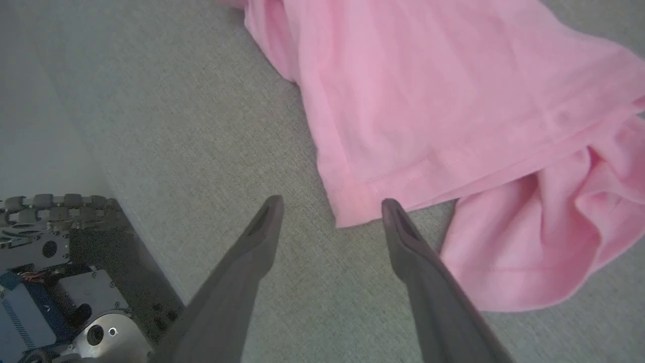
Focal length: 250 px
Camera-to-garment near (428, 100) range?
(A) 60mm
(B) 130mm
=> B
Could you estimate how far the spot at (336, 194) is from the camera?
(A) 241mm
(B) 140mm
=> B
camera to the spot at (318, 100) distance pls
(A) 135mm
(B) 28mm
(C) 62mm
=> A
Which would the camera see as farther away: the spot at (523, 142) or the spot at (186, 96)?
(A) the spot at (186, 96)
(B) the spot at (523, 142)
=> A
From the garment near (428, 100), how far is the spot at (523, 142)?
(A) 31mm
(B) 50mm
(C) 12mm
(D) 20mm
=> B
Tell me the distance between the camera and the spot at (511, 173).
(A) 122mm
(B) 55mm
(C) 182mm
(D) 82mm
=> A
